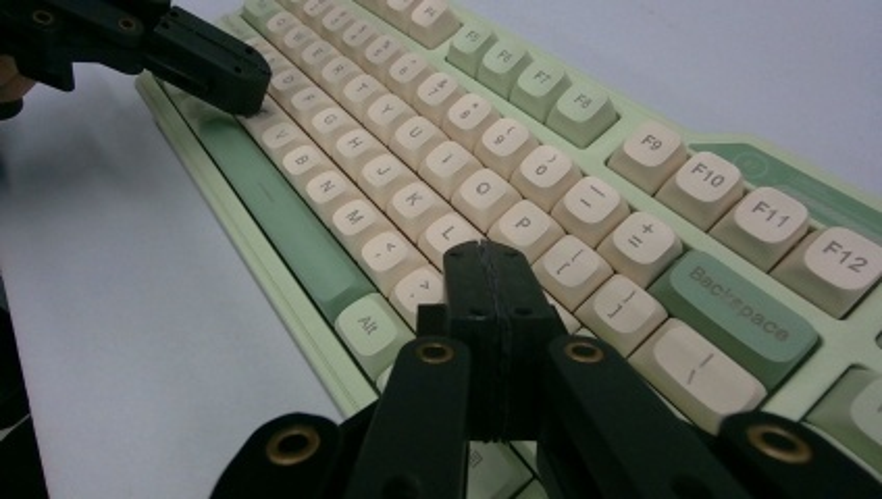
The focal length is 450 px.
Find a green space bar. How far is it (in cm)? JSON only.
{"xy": [335, 283], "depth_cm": 14.4}
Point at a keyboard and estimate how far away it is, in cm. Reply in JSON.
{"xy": [429, 140], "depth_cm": 16.5}
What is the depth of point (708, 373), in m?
0.109
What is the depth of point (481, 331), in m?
0.070
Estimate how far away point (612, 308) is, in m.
0.122
